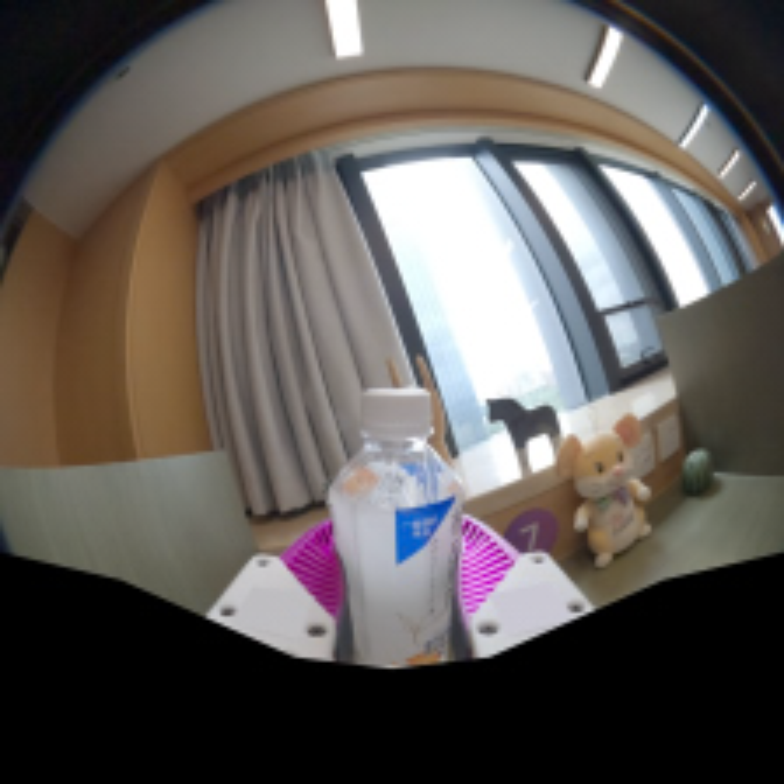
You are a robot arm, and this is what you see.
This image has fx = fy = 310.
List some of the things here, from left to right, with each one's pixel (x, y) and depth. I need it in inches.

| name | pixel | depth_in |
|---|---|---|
| gray curtain | [295, 320] | 32.8 |
| black horse figurine | [523, 425] | 22.3 |
| plush mouse toy | [610, 512] | 15.3 |

